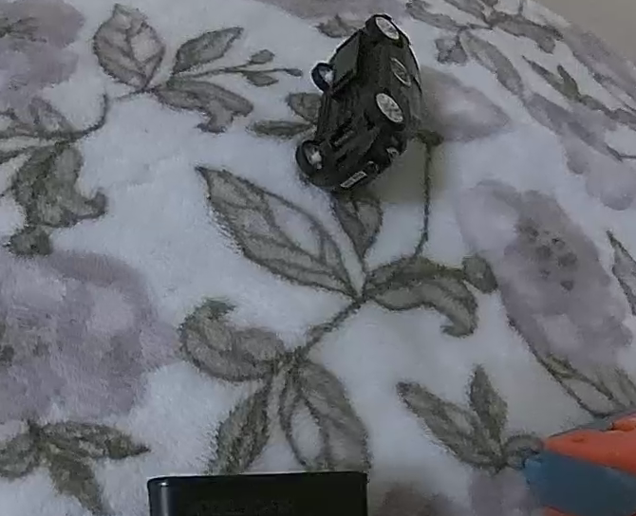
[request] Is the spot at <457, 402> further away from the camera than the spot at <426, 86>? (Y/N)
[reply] N
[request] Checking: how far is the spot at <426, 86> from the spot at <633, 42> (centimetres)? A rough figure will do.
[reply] 21 cm
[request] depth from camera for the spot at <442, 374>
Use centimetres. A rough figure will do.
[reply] 16 cm
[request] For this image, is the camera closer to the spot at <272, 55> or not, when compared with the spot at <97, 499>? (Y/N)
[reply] N
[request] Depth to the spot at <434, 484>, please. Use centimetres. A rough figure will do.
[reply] 14 cm
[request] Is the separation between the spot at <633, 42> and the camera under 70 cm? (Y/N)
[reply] Y
